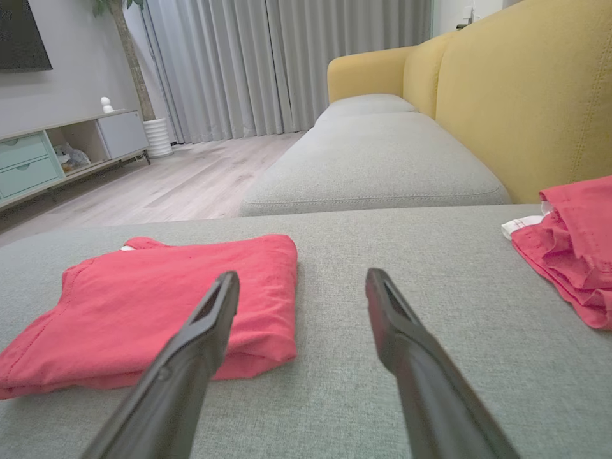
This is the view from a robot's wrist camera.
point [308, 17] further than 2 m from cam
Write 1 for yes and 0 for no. 1
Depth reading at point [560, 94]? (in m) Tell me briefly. It's 0.522 m away.
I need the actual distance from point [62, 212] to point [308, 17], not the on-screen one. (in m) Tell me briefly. Around 2.872 m, point to point.
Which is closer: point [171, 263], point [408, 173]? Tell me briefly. Pretty sure it's point [171, 263].
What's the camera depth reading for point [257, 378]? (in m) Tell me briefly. About 0.197 m.
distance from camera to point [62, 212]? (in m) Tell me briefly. Close to 1.956 m.
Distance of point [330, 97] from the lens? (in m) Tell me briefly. Roughly 2.820 m from the viewpoint.
